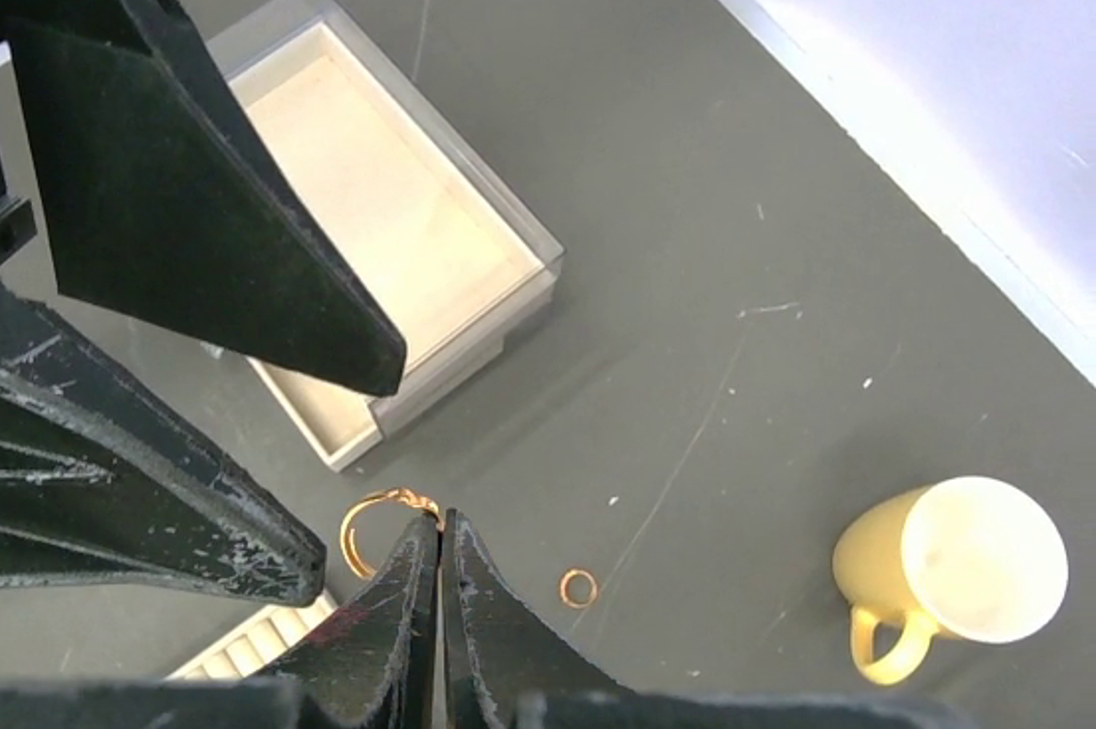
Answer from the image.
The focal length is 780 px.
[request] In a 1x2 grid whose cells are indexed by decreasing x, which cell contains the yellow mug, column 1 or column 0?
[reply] column 0
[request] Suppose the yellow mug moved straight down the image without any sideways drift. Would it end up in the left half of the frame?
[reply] no
